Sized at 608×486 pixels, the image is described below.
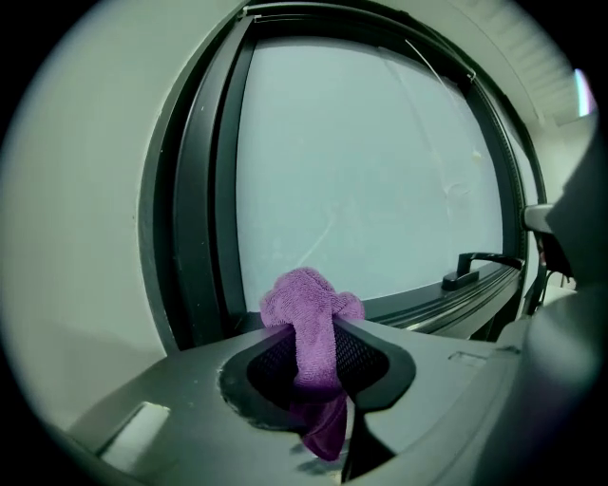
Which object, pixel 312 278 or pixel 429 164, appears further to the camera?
pixel 429 164

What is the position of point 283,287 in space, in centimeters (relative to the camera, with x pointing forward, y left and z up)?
(10.6, 1.7, -3.3)

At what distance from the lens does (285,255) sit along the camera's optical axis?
208 mm

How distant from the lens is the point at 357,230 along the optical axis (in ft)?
0.696

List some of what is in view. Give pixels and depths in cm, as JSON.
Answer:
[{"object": "purple terry cloth", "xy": [309, 314], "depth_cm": 9.5}]

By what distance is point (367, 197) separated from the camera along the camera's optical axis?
21.0 centimetres

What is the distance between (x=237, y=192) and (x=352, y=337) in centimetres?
22.4

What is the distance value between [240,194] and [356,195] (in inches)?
6.98

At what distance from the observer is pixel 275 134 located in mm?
196

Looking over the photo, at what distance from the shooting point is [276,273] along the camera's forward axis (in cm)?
20.9

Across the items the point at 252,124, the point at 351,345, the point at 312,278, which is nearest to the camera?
the point at 351,345

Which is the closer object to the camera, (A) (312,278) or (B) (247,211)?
(A) (312,278)

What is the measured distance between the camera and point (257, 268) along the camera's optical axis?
8.14 inches

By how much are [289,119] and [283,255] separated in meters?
0.229

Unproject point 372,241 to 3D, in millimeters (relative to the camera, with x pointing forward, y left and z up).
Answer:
(214, -106, 3)

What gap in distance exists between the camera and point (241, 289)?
19.7 cm

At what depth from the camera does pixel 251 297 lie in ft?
0.675

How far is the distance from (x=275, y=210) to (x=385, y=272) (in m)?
0.201
